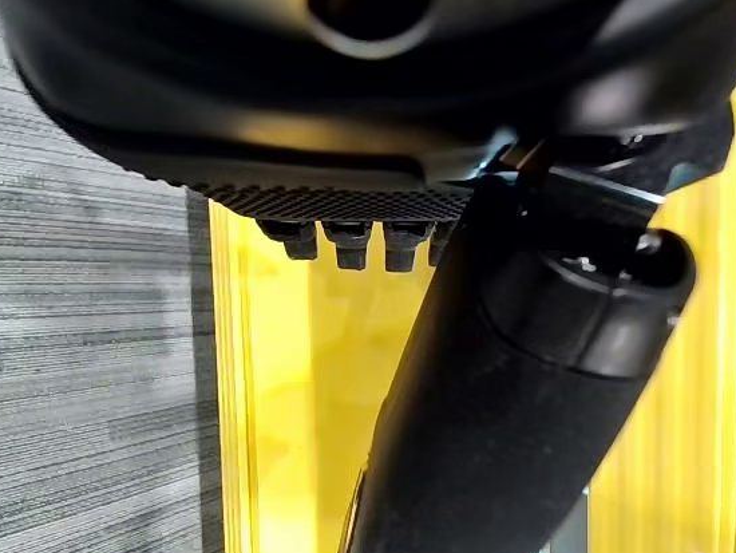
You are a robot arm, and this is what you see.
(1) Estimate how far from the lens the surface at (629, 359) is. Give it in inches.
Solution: 2.4 in
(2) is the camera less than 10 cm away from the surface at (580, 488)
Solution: Yes
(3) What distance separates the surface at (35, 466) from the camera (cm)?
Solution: 47.4 cm
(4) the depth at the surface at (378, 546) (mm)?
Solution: 92 mm
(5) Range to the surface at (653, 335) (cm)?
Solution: 6.1 cm
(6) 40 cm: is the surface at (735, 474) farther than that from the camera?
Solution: No
